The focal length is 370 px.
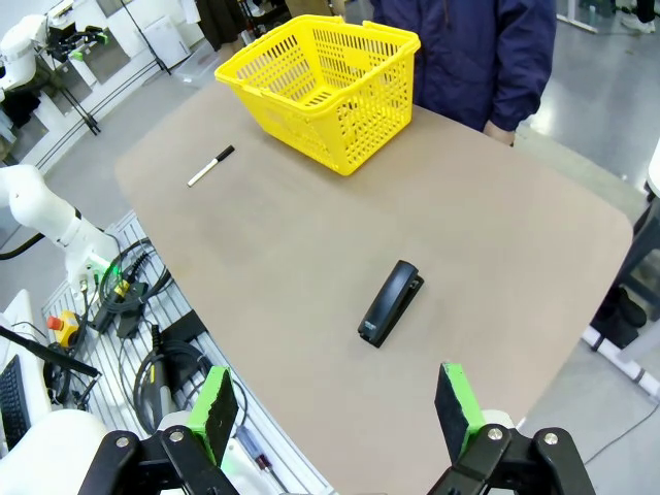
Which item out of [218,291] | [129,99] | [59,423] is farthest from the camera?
[129,99]

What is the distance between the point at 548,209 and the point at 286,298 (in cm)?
44.4

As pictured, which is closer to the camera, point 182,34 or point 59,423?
point 59,423

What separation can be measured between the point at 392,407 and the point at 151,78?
4.673 metres

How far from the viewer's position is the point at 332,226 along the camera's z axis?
630mm

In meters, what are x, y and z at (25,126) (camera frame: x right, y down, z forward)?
(-3.552, -1.519, 3.108)

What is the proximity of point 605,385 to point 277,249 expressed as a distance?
1286mm

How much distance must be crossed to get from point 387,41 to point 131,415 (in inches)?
36.88

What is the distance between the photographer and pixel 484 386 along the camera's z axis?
16.93 inches

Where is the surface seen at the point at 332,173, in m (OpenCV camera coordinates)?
(0.004, -0.156, 0.693)

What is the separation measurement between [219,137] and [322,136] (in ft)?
1.394

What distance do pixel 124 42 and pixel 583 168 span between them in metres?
4.684

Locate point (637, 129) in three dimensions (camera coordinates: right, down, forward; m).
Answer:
(1.844, -0.763, 1.595)

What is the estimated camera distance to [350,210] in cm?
63.5

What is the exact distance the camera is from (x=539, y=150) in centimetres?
169.7

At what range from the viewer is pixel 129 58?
361.6 centimetres

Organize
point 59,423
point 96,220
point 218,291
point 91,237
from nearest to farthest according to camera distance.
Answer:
point 59,423 < point 218,291 < point 91,237 < point 96,220

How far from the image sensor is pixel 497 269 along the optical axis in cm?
50.6

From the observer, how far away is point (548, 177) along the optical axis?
0.554 m

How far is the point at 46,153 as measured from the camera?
349.6cm

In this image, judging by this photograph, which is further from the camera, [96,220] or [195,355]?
[96,220]

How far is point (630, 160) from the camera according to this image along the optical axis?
59.59 inches

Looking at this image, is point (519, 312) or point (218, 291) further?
point (218, 291)
